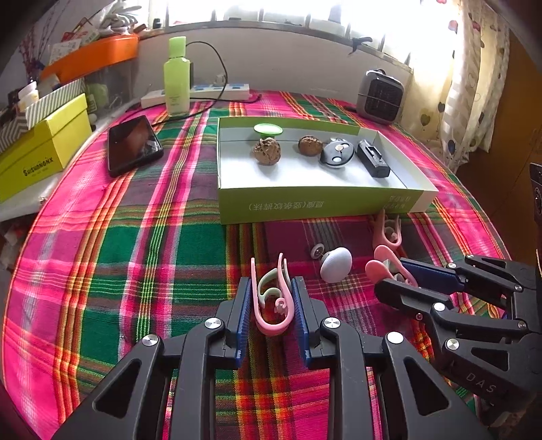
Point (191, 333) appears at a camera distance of 70 millimeters.
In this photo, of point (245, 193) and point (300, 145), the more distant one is point (300, 145).
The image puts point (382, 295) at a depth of 118 millimeters.
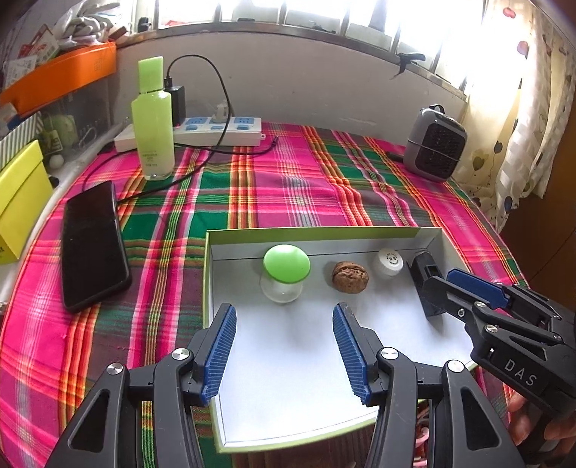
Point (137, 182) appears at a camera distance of 248 millimeters.
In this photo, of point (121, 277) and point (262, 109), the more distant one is point (262, 109).
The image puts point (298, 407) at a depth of 118 millimeters.
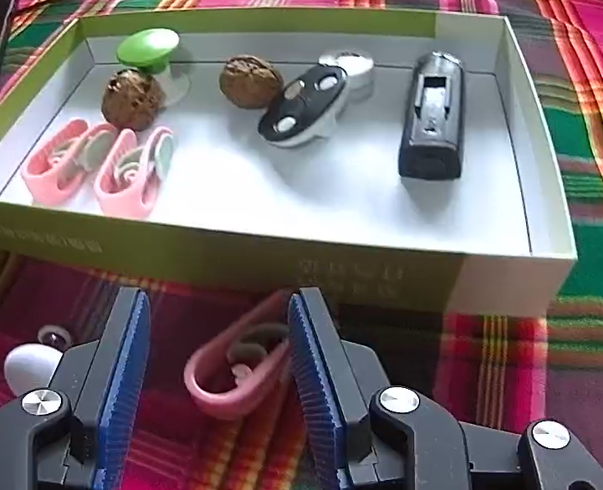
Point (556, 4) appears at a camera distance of 303 millimeters.
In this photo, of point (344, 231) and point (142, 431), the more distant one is point (344, 231).
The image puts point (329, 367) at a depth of 93 millimeters.
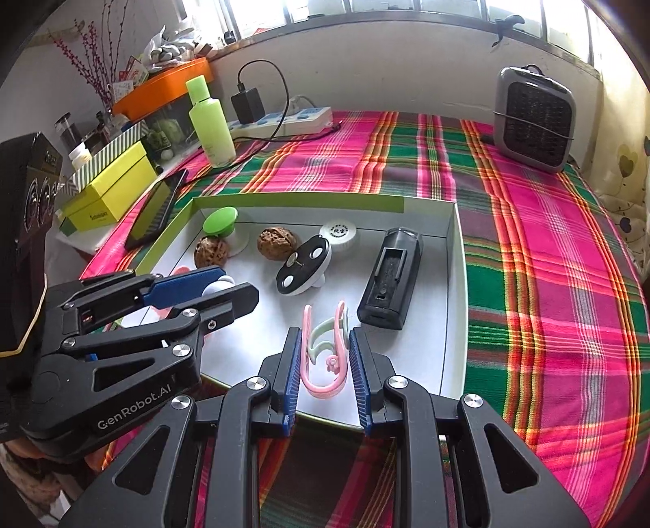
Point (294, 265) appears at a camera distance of 165 millimeters.
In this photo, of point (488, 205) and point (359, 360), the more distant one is point (488, 205).
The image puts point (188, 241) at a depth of 226 millimeters.
